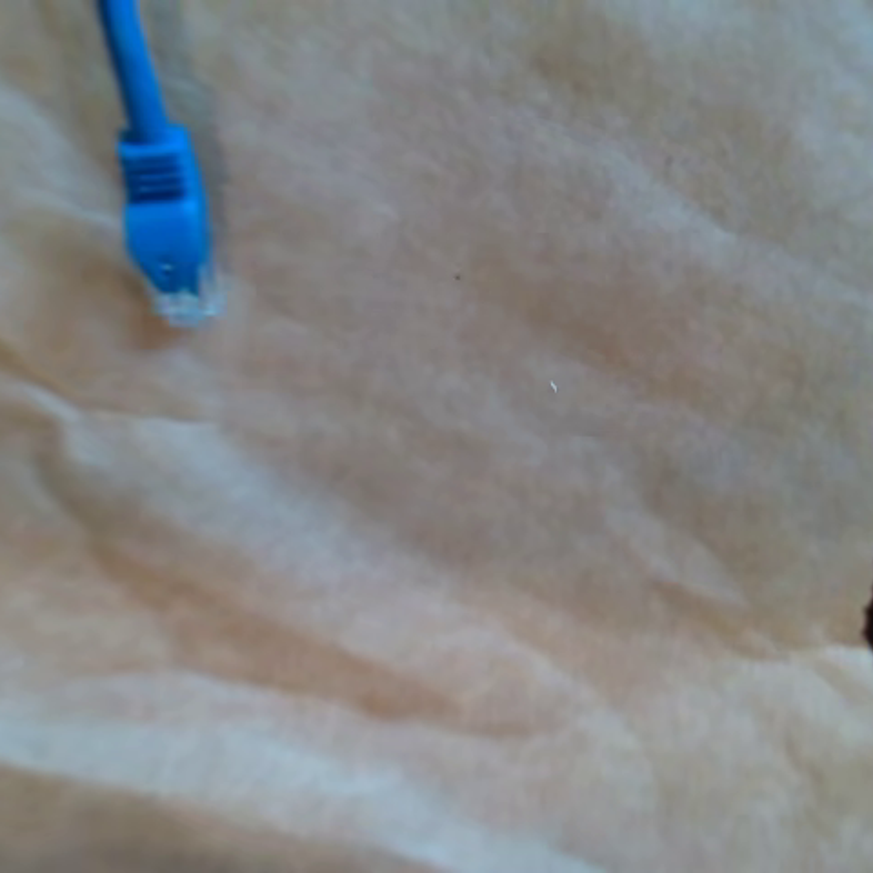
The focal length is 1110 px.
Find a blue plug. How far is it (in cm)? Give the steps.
Location: (168, 219)
Endpoints: (122, 165), (195, 157)
Span in the image = √((195 − 122)² + (165 − 157)²) = 73 px
Actual span ≈ 1.3 cm
Distance = focal length × actual span / span in the image = 1110 × 1.3 / 73 = 19.8 cm
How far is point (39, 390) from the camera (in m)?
0.224
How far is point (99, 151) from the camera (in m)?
0.212
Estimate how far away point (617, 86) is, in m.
0.216
